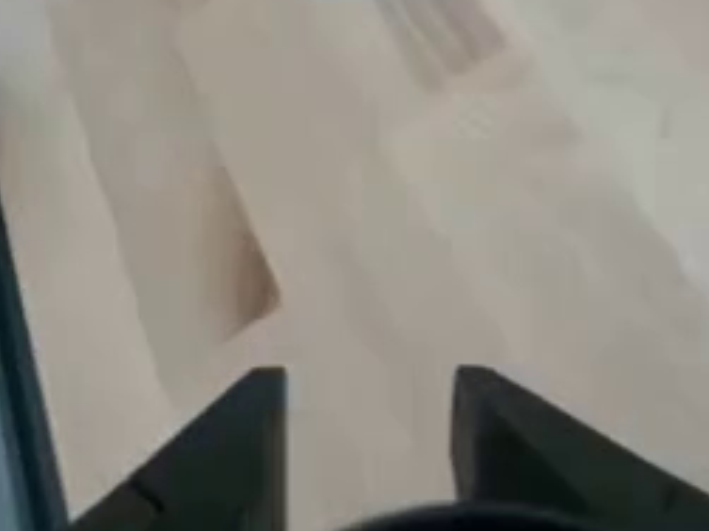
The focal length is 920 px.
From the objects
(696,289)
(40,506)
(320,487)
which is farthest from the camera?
(40,506)

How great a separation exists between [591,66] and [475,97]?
0.032 meters

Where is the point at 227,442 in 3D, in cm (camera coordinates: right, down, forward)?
(-1.2, 1.6, 8.2)

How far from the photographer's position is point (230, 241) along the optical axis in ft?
0.930

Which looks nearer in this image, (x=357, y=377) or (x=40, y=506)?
(x=357, y=377)

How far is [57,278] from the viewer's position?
0.312 meters

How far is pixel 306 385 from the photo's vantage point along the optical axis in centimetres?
25.2

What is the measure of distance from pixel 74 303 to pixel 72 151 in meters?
0.065

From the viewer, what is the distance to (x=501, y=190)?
24.8cm

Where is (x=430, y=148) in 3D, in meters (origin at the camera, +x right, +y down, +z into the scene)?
(0.021, -0.033, 0.262)

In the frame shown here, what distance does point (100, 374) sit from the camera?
287 millimetres

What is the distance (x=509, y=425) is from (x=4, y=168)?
30.8cm

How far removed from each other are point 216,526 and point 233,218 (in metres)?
0.224

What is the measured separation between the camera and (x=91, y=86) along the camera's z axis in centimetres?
34.4

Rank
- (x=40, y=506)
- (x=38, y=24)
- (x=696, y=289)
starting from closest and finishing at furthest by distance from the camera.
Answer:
(x=696, y=289), (x=40, y=506), (x=38, y=24)

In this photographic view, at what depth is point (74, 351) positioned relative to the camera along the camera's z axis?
0.296 meters

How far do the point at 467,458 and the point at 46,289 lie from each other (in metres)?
0.244

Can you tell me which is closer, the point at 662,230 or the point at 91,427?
the point at 662,230

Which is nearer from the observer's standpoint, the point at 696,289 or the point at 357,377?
the point at 696,289

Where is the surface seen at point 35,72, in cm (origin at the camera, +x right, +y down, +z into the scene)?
(-13.2, -8.0, 36.4)

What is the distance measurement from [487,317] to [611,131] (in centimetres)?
5.8

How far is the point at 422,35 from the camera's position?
279mm

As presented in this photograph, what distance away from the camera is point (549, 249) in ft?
0.772
